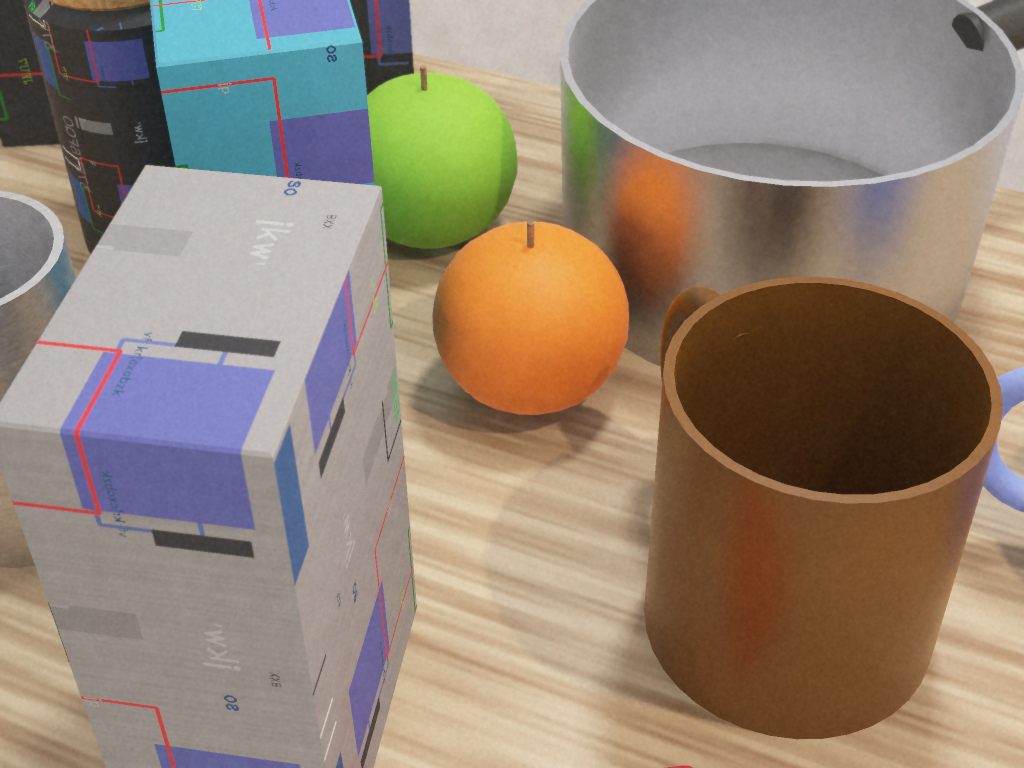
Q: At what distance from the camera does the surface at (x=880, y=437) appear?
A: Maybe 0.465 m.
Q: Distance from the surface at (x=865, y=474) to the surface at (x=654, y=290)?
A: They're about 0.109 m apart.
Q: At what distance from the camera does the pot located at (x=786, y=124) appear?
A: It's 0.660 m away.
Q: What's the camera depth reading for the surface at (x=267, y=130)?
A: The surface at (x=267, y=130) sits about 0.433 m away.
Q: Estimate the distance between the camera and the mug located at (x=796, y=564).
A: 0.390 m, roughly.
Q: what depth is the surface at (x=654, y=290) at
A: I'd estimate 0.541 m.
Q: More than 0.6 m between the camera and the surface at (x=291, y=648)? Write 1 for yes and 0 for no.
A: 0
Q: Could you check if the surface at (x=865, y=474) is closer to the camera than 0.33 m? Write 1 for yes and 0 for no.
A: 0
